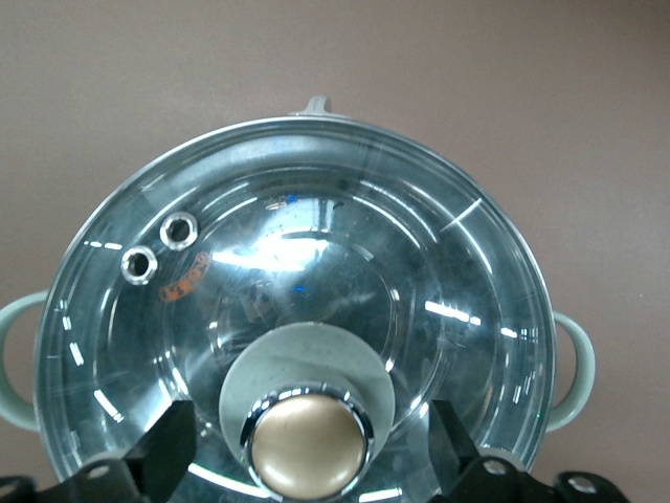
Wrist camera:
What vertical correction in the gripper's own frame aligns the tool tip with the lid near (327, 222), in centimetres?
up 7.5
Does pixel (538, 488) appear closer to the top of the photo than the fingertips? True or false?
false
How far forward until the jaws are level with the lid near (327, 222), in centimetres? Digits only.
3.6
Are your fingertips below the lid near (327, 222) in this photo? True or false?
true
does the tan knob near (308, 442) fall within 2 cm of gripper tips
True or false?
false
